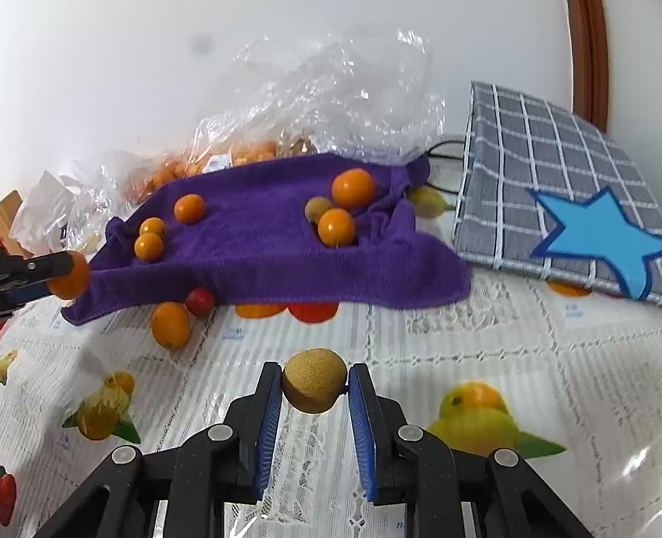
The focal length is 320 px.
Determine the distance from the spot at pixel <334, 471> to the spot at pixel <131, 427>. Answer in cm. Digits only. 14.0
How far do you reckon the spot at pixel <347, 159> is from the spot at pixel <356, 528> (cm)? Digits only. 34.7
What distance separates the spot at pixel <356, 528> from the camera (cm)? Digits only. 10.9
